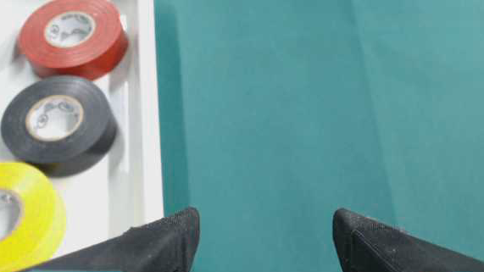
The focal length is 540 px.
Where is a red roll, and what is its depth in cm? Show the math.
Pixel: (72, 37)
Edges: (19, 39), (126, 39)
Apparent span = 126 - 19 = 107 px
Physical span ≈ 7.6 cm
Distance from the camera = focal length · physical span / apparent span = 540 · 7.6 / 107 = 38.4 cm
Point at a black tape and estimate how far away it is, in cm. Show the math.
Pixel: (64, 157)
Edges: (11, 151), (107, 103)
Apparent span = √((107 - 11)² + (151 - 103)²) = 107 px
Physical span ≈ 6.8 cm
Distance from the camera = focal length · physical span / apparent span = 540 · 6.8 / 107 = 34.3 cm
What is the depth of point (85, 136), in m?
0.344
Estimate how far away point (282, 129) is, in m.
0.365
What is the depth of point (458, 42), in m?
0.393
